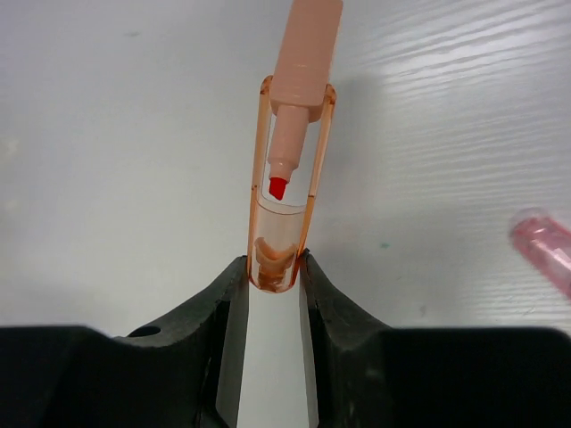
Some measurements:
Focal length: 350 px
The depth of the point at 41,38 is 29.6cm.
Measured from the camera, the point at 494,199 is 19.3cm away.
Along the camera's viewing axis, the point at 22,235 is 35.0cm out.
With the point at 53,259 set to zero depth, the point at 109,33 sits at -7.0cm.
